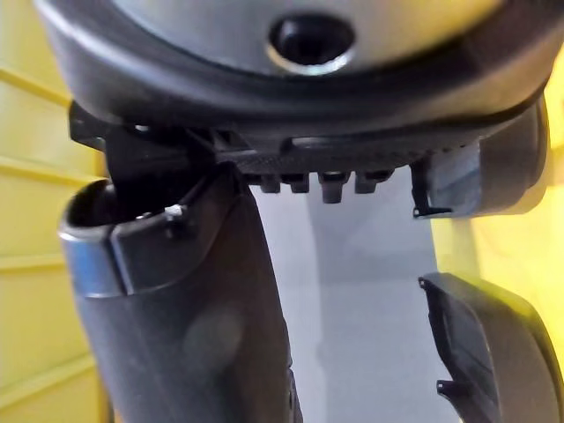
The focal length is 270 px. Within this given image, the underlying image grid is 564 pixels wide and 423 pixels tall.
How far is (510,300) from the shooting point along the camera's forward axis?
168 millimetres

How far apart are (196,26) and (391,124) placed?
1.70 inches

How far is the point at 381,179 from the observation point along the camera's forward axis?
87 mm

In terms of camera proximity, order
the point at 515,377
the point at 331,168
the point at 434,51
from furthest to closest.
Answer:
the point at 515,377, the point at 331,168, the point at 434,51

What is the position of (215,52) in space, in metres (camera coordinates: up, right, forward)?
(0.035, -0.016, 0.057)

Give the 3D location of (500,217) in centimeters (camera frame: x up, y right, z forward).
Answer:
(-0.1, 13.0, 16.5)

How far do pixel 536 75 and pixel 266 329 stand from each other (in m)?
0.077

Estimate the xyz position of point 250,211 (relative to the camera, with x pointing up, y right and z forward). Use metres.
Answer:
(0.001, -0.010, 0.070)

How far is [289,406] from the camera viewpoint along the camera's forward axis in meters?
0.079

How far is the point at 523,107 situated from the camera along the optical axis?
0.053 metres

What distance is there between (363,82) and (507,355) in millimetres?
167

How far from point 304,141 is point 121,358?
5.8 cm

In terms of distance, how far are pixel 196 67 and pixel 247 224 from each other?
0.037m

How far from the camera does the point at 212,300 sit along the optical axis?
0.189 feet

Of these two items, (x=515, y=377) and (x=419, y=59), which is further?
(x=515, y=377)

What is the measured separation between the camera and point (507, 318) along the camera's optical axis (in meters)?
0.141

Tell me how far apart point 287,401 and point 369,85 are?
8.5 centimetres

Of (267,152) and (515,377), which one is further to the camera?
(515,377)

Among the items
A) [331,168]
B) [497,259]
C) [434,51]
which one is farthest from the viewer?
[497,259]

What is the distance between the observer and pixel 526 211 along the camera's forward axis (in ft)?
0.485

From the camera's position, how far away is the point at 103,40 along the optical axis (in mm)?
48

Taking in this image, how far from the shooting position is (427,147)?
0.182 feet

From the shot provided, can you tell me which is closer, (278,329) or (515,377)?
(278,329)
